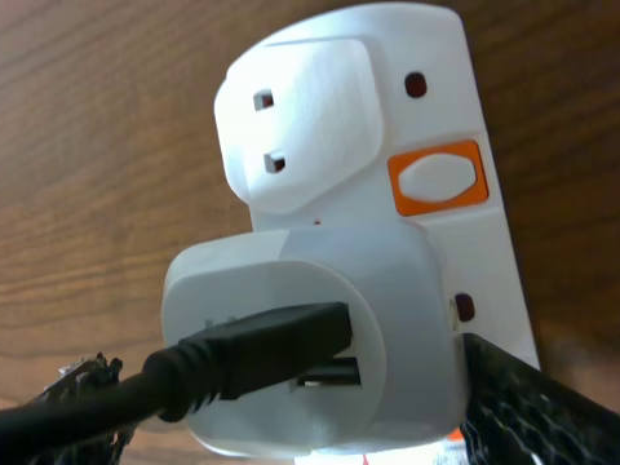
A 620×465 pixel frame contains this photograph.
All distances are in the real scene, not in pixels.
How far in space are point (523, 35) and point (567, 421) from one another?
0.098 metres

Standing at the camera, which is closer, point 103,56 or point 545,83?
point 545,83

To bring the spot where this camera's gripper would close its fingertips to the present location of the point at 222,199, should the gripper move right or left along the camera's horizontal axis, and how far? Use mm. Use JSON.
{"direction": "left", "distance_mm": 23}

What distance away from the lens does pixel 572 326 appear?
11.5 centimetres

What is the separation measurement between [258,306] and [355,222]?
0.129ft

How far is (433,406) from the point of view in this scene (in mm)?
80

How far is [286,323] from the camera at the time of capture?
0.065 m

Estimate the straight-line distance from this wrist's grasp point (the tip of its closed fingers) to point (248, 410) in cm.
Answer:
1.0

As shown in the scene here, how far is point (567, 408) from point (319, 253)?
0.149ft

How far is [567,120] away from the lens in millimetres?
114

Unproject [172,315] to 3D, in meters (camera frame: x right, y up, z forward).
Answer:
(-0.031, -0.019, 0.092)

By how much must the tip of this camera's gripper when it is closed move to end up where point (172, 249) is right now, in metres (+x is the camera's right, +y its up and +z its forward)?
(-0.047, 0.027, 0.074)

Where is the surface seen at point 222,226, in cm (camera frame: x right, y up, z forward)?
(-3.4, 0.2, 15.8)

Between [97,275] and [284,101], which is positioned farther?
[97,275]

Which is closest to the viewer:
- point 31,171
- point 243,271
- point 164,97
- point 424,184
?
point 243,271

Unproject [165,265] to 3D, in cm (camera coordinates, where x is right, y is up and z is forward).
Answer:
(-6.0, -1.4, 17.0)

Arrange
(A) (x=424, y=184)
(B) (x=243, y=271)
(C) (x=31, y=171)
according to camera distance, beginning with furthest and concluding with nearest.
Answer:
(C) (x=31, y=171)
(A) (x=424, y=184)
(B) (x=243, y=271)

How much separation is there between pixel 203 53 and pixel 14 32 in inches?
5.25

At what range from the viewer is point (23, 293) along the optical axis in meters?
0.211

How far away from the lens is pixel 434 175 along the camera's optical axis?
0.346 ft

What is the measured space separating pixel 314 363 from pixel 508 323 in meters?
0.059

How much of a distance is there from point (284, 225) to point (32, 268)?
16.7cm

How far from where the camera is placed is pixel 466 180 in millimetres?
105

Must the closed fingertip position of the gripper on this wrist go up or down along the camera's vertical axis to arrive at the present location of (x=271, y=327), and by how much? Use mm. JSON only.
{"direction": "up", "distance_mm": 20}

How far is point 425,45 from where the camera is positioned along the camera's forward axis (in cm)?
10.6

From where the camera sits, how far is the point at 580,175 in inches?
4.47
